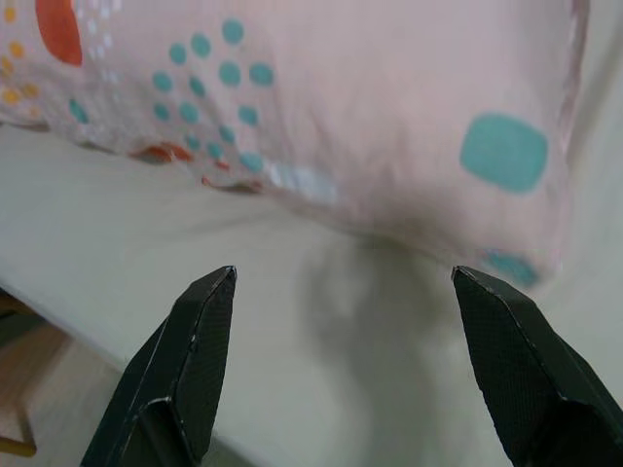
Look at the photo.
Looking at this photo, is the point at (53, 377) or the point at (218, 284) farther from where the picture was taken?
Options: the point at (218, 284) | the point at (53, 377)
the point at (53, 377)
The point at (474, 333) — depth?
Options: 47 mm | 100 mm | 22 mm
100 mm
Find the distance between the point at (192, 107) and the camera.
Options: 471 mm | 1618 mm | 254 mm | 873 mm
254 mm
What distance separates the point at (600, 57) from the camera?
Options: 142 mm | 309 mm
309 mm
Please compute the straight-line distance between the point at (431, 170) and the point at (53, 377).
Options: 553 mm | 1057 mm
1057 mm
The point at (600, 57) to the point at (269, 106), how far?
Options: 270 mm | 387 mm
270 mm
